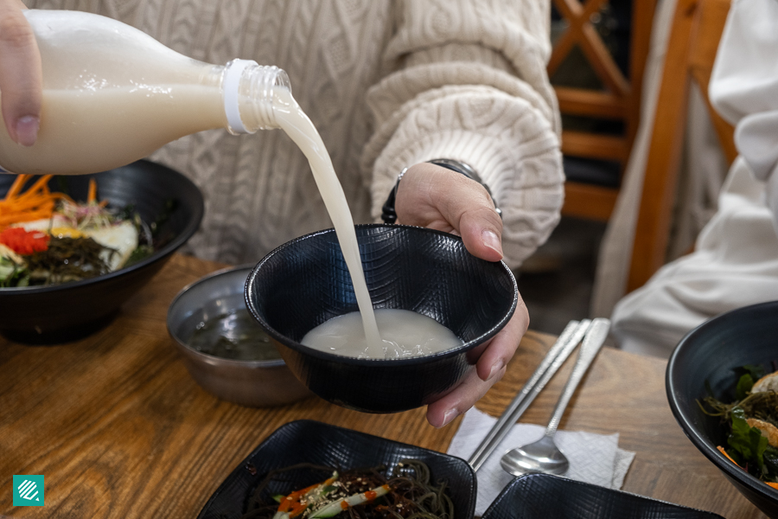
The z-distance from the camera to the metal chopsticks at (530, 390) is 51.3 centimetres.
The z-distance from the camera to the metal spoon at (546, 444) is 47.7 centimetres.
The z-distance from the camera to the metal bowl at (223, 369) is 47.6 centimetres.
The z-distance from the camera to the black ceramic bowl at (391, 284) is 46.1 centimetres.
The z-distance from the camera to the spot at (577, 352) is 55.4 centimetres.
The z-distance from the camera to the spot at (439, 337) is 44.0 centimetres.
